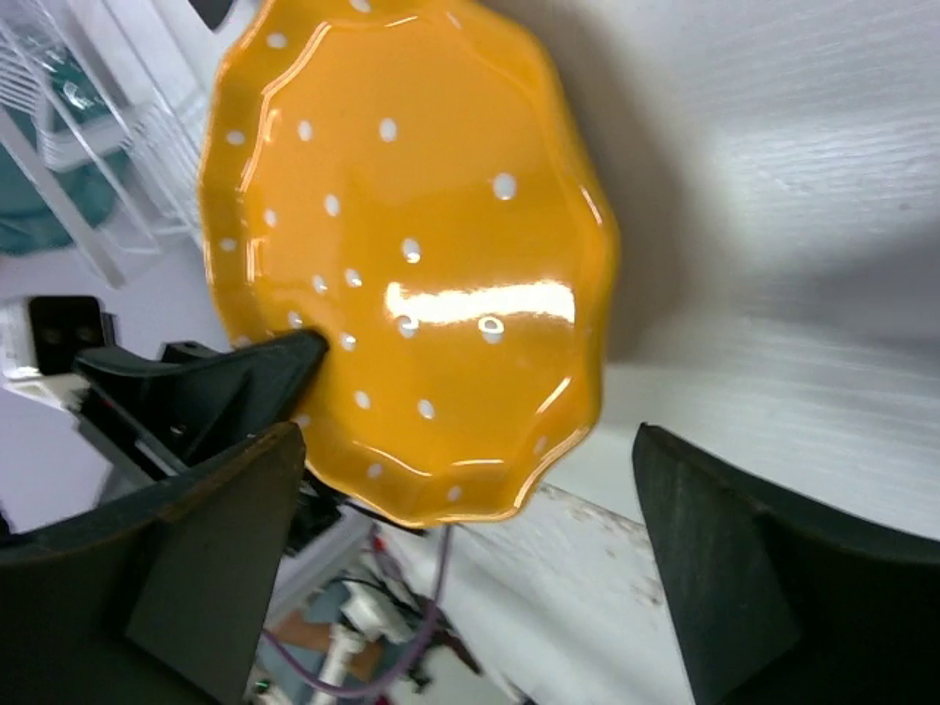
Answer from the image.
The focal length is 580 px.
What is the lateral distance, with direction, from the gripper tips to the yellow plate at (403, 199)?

Left by 0.8 inches

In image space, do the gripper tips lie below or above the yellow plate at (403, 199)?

Below

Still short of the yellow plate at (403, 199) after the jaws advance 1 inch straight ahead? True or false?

True

